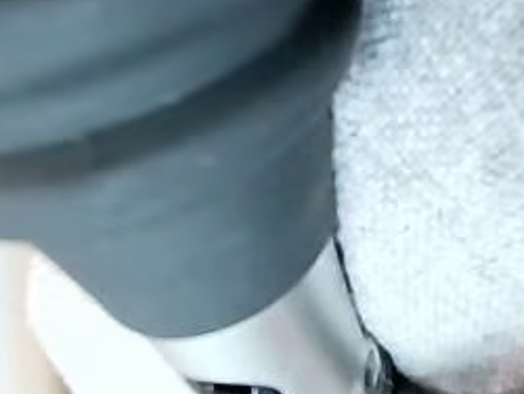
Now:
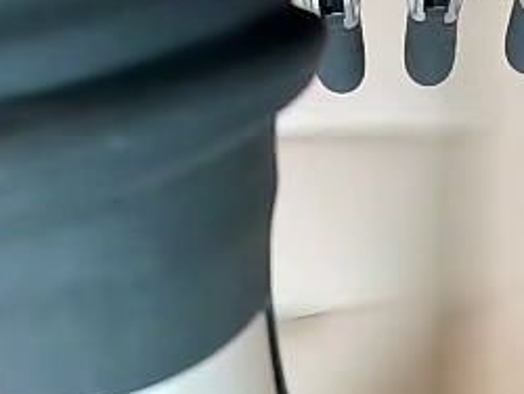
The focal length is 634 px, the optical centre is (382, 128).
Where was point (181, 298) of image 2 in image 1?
on the gripper
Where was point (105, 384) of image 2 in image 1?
on the gripper
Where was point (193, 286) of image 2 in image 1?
on the gripper
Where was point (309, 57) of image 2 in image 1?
on the gripper
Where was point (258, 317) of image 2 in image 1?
on the gripper
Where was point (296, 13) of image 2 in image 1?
on the gripper
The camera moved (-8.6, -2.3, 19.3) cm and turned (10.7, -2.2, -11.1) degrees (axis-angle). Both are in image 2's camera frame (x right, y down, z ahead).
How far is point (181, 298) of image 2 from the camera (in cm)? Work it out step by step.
Same point in image 1: it moves with the camera, so can't triangulate
Estimated depth ≈ 6.6 cm
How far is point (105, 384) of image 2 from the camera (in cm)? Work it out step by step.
Same point in image 1: it moves with the camera, so can't triangulate
Estimated depth ≈ 6.7 cm
